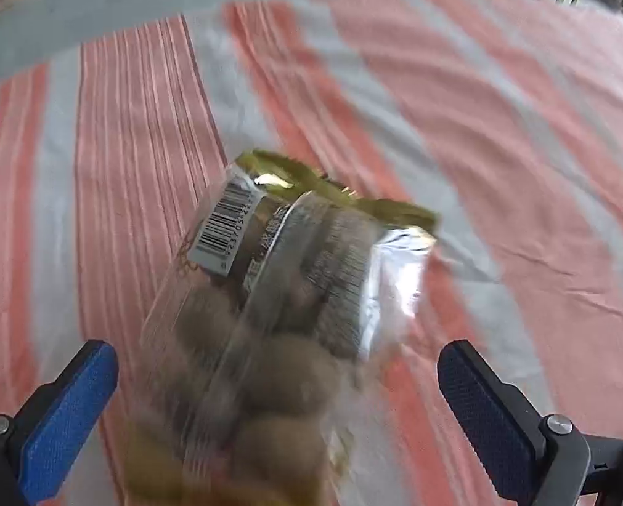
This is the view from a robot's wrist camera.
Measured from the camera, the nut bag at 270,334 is 0.094 m away.
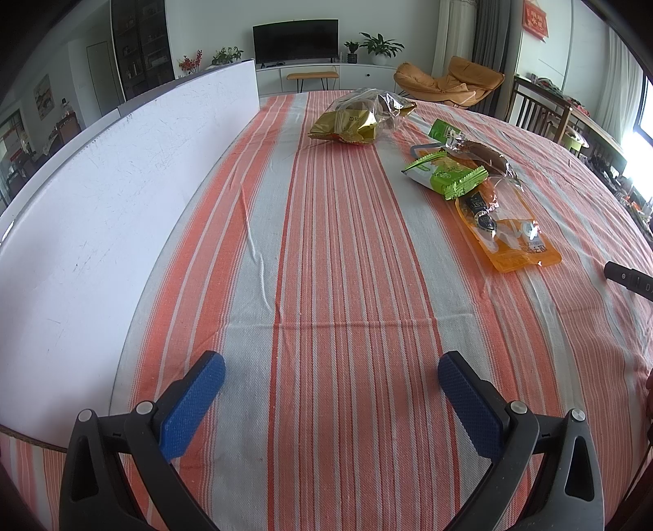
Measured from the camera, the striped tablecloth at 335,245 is 0.158 m away.
